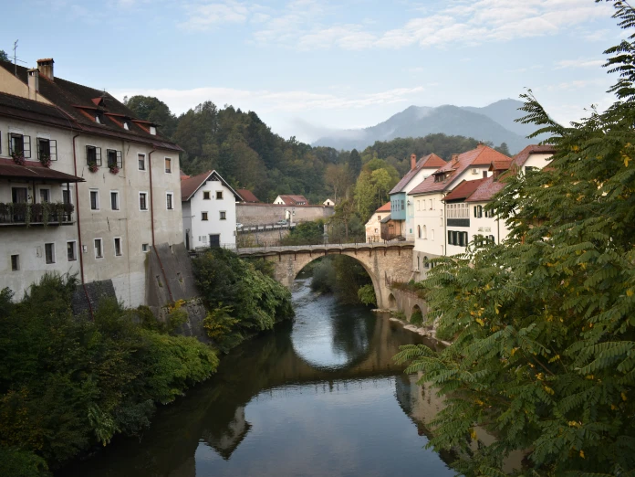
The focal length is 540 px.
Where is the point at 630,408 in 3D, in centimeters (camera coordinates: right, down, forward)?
(411, 222, 717)

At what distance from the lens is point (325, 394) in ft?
83.9

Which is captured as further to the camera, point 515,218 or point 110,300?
point 110,300

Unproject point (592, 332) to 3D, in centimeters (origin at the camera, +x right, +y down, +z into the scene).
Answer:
(352, 120, 700)

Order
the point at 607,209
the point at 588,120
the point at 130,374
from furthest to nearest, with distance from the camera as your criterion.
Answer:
1. the point at 130,374
2. the point at 588,120
3. the point at 607,209

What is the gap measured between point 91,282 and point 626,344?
24.1m

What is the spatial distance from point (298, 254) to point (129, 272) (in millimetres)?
15519

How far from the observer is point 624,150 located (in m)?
7.92

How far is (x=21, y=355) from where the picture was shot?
16619mm

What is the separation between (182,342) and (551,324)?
1991 centimetres

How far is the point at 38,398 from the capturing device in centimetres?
1619

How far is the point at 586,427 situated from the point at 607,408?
111cm

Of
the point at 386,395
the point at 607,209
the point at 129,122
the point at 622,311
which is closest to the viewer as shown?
the point at 622,311

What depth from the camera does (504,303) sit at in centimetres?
934

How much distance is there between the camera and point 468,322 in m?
8.98

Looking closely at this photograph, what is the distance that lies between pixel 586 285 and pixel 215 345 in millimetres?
26361

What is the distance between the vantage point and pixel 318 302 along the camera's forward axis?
50.3 m

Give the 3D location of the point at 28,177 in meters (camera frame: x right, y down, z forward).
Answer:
(-11.27, -2.37, 21.15)

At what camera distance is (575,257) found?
746 centimetres

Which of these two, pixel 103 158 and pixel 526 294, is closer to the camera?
pixel 526 294

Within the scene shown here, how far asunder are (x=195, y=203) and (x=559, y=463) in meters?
37.2

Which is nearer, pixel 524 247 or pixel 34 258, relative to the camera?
pixel 524 247

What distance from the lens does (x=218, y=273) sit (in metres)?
33.2
